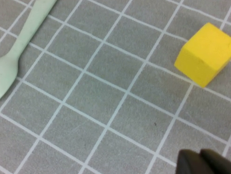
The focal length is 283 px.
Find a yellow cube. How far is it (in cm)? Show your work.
Location: (209, 54)
Edges: (188, 40), (223, 67)
Apparent span = √((223 − 188)² + (67 − 40)²) = 44 px
Real span ≈ 3.7 cm
Distance = focal length × real span ÷ apparent span = 283 × 3.7 ÷ 44 = 23.8 cm
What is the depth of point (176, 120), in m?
0.257
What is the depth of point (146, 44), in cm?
29.1
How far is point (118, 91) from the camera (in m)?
0.272
